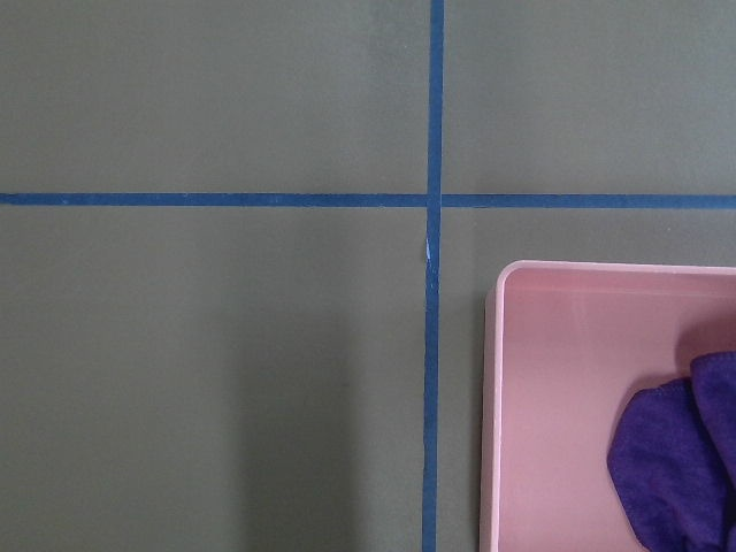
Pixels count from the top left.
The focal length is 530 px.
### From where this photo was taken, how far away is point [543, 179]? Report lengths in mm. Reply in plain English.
From the viewpoint of this photo, point [543, 179] is 392 millimetres away.

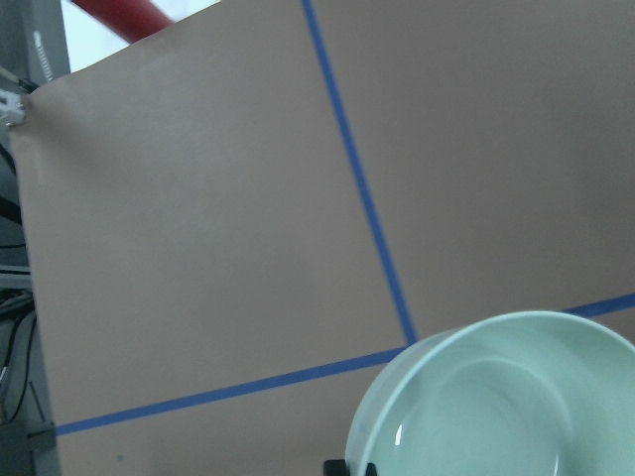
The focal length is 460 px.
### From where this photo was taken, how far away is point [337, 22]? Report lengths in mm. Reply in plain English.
From the viewpoint of this photo, point [337, 22] is 448 millimetres away.

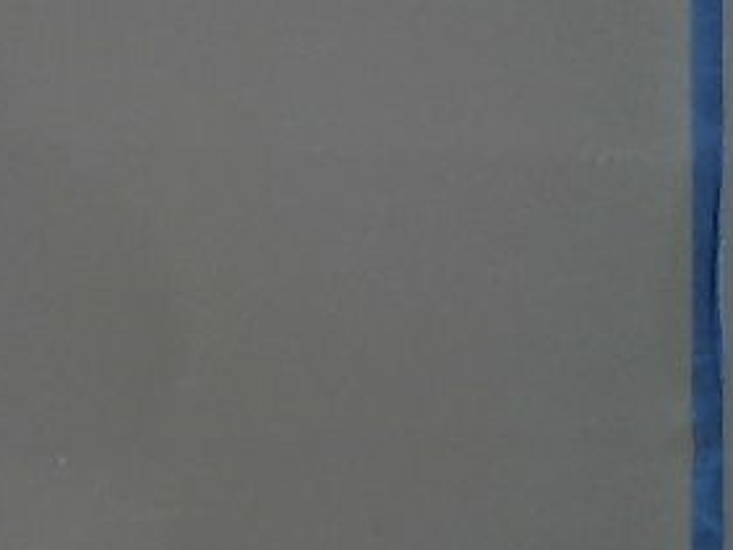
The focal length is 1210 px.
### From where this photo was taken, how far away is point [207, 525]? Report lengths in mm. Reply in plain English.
From the viewpoint of this photo, point [207, 525] is 308 millimetres away.

